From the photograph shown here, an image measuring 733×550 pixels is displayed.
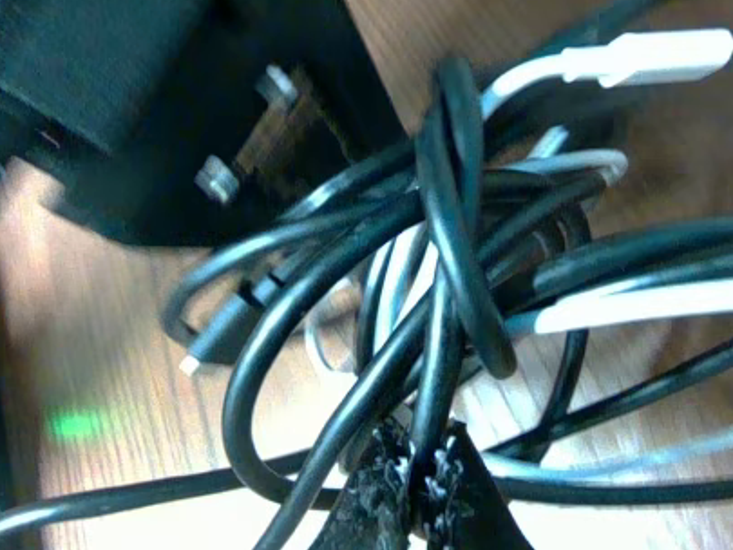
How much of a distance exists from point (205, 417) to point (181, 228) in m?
0.139

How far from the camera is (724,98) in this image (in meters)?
0.152

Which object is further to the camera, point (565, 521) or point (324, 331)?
point (324, 331)

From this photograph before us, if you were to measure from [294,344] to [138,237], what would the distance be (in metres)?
0.114

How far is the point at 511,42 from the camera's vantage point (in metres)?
0.193

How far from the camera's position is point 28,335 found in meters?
0.320

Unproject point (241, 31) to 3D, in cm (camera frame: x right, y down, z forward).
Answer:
(-2.0, -4.0, 9.6)

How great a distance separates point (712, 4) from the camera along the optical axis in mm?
159

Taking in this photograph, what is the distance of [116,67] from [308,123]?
0.045 metres

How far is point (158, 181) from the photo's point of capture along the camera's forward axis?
0.105m

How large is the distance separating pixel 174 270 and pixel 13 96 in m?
0.190

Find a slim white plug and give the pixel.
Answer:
(656, 55)

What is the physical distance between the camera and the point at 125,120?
0.087m

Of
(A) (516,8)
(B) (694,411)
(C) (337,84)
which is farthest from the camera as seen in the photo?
(A) (516,8)

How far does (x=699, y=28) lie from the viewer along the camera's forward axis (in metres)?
0.159

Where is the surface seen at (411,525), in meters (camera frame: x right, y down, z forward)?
(0.005, 0.030, 0.069)

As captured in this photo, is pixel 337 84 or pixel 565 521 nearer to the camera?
pixel 337 84

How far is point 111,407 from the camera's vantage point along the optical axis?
0.269m
